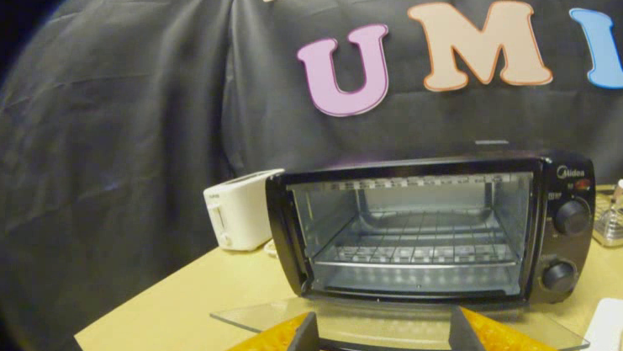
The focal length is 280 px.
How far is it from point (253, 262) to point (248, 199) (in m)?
0.151

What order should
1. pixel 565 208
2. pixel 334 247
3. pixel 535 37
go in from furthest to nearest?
pixel 535 37 → pixel 334 247 → pixel 565 208

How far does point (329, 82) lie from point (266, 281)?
643 mm

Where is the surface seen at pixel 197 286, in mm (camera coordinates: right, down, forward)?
(-227, 219, 444)

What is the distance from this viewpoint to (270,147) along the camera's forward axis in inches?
36.99

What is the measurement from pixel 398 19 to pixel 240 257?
803 millimetres

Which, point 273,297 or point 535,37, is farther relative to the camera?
point 535,37

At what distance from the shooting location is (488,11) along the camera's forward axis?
0.505m

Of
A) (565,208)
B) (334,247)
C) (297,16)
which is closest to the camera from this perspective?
(565,208)

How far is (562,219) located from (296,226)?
267mm

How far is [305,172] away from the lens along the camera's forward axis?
0.894 ft

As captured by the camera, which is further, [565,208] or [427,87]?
[427,87]

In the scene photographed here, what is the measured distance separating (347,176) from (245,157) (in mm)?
777

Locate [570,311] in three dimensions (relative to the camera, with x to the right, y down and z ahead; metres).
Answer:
(0.263, 0.162, 0.156)

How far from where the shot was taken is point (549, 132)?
1.619ft

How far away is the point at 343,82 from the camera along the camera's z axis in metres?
0.769

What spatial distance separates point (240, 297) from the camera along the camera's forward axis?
38.3 centimetres

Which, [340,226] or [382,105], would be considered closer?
[340,226]

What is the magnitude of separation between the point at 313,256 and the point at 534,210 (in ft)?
0.816

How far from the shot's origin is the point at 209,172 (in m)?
0.943

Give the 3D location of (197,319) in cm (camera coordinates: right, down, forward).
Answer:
(-18.8, 22.6, 33.2)

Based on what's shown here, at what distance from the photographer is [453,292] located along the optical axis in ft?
0.770

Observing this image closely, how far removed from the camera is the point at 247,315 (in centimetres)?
32.6
